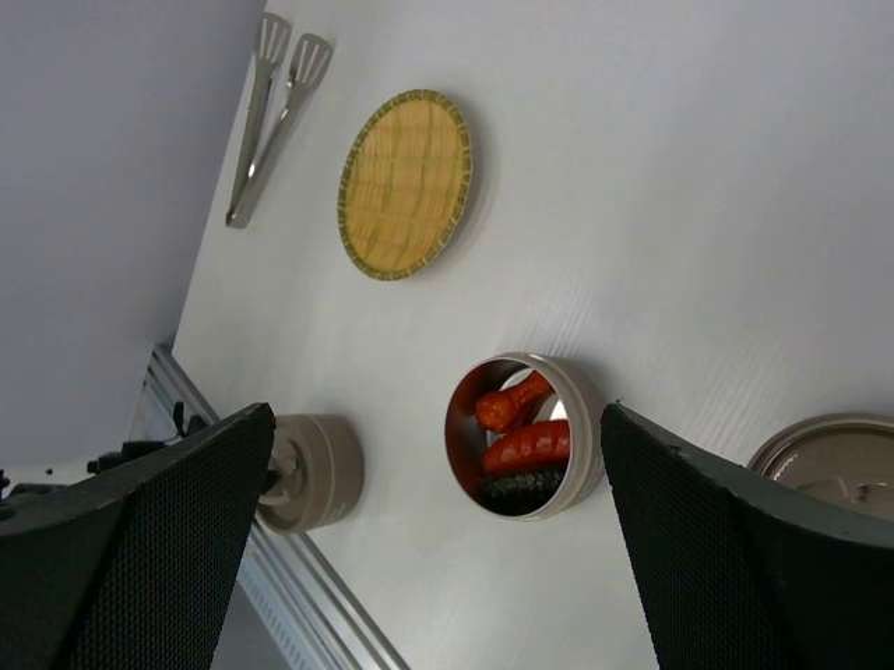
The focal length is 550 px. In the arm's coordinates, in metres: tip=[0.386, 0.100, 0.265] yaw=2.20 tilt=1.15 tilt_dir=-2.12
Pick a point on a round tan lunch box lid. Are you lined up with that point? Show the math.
Round tan lunch box lid: pixel (833, 457)
Where the gripper would land if lowered vertically: (700, 413)
Gap right in the picture ≈ 0.068 m
Gap up in the picture ≈ -0.024 m
Picture right, in the arm's axes = (cos(yaw), sin(yaw)) = (cos(2.20), sin(2.20)) = (-0.589, 0.808)
Picture up, in the arm's axes = (-sin(yaw), cos(yaw)) = (-0.808, -0.589)
Move = gap right × picture right + gap up × picture up = 0.068 × (-0.589, 0.808) + (-0.024) × (-0.808, -0.589) = (-0.021, 0.069) m
New position = tip + move = (0.386, 0.100) + (-0.021, 0.069) = (0.365, 0.169) m
Distance to move = √((-0.021)² + 0.069²) = 0.072 m
Lined up (within 0.02 m)? 0.072 ≥ 0.02, so no
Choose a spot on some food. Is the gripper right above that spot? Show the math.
Food: pixel (500, 411)
Where the gripper would land if lowered vertically: (700, 413)
Gap right in the picture ≈ -0.129 m
Gap up in the picture ≈ 0.001 m
Picture right, in the arm's axes = (cos(yaw), sin(yaw)) = (cos(2.20), sin(2.20)) = (-0.589, 0.808)
Picture up, in the arm's axes = (-sin(yaw), cos(yaw)) = (-0.808, -0.589)
Move = gap right × picture right + gap up × picture up = -0.129 × (-0.589, 0.808) + 0.001 × (-0.808, -0.589) = (0.075, -0.105) m
New position = tip + move = (0.386, 0.100) + (0.075, -0.105) = (0.461, -0.005) m
Distance to move = √(0.075² + (-0.105)²) = 0.129 m
Lined up (within 0.02 m)? 0.129 ≥ 0.02, so no
